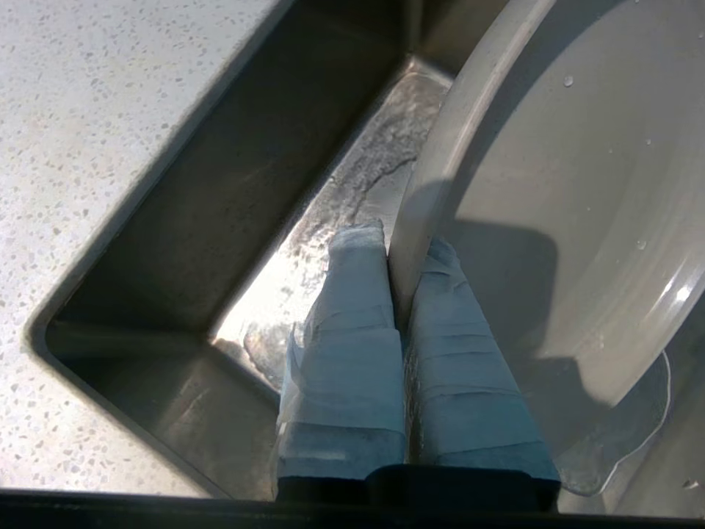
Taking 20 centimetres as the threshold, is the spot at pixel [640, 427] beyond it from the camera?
yes

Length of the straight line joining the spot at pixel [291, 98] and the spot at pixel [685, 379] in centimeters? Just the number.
43.1

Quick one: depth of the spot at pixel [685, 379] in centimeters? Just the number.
43.6

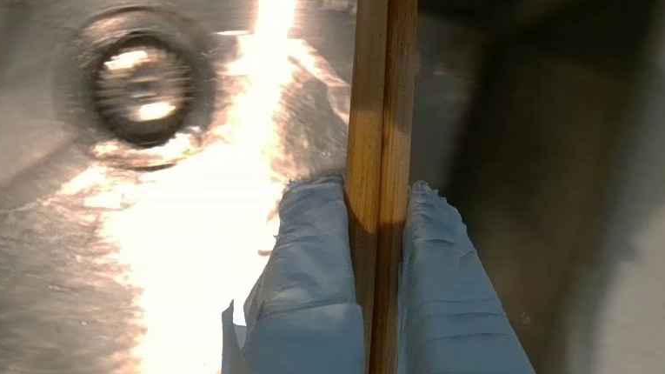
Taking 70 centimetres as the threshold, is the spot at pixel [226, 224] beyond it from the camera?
no

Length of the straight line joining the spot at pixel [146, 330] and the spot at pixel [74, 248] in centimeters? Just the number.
8.4

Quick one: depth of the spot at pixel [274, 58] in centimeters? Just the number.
43.0

